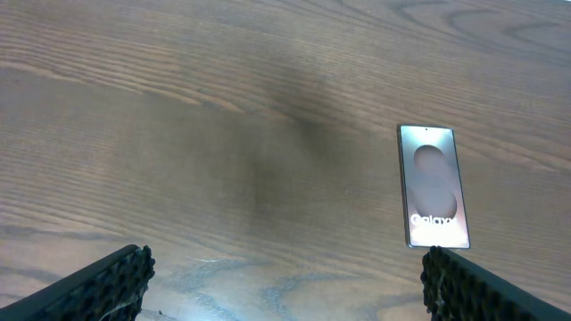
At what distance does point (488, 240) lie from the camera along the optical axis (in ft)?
1.188

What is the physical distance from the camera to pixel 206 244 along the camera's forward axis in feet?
1.095

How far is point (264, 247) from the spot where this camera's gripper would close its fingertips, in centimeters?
25.3

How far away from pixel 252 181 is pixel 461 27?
43.7 centimetres

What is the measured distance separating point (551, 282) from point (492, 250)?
3.02 inches

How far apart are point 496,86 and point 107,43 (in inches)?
23.15

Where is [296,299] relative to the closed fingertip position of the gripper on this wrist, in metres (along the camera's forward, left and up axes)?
(0.227, -0.011, -0.120)

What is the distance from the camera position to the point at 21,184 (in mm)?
339

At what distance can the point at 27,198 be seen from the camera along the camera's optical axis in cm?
33.4

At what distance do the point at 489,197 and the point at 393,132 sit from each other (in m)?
0.152

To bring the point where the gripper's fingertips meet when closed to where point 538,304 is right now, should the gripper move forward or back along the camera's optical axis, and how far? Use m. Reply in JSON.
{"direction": "back", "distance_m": 0.036}

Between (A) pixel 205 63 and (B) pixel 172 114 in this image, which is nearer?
(B) pixel 172 114

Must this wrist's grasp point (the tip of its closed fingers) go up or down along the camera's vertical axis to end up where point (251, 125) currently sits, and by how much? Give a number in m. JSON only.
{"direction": "up", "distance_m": 0.082}

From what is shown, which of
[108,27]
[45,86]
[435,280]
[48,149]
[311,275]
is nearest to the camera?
[435,280]

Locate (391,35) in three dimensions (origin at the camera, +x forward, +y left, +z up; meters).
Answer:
(0.463, -0.166, 0.203)

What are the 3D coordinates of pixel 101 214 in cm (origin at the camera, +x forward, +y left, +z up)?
(33.5, 21.8, -6.2)

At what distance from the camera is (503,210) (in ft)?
1.237

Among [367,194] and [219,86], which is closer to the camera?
[367,194]

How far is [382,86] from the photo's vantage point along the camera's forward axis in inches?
16.85

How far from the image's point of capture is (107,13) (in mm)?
433

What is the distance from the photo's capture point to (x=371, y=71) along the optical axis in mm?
435

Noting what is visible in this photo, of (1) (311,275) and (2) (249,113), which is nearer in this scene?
(1) (311,275)

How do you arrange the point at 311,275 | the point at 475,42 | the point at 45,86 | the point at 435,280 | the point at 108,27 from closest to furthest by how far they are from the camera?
the point at 435,280, the point at 311,275, the point at 45,86, the point at 108,27, the point at 475,42

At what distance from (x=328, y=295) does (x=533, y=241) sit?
0.276 metres

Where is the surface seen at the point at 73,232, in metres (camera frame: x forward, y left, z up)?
(0.326, 0.244, -0.081)

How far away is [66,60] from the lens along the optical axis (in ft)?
1.310

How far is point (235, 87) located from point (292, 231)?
0.211m
